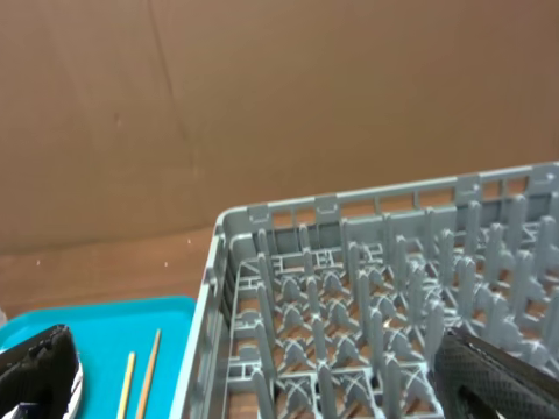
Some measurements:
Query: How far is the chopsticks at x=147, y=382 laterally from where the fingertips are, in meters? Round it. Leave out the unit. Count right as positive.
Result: -0.12
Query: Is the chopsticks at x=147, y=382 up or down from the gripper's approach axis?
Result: down
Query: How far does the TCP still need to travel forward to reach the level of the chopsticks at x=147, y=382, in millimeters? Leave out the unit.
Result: 222
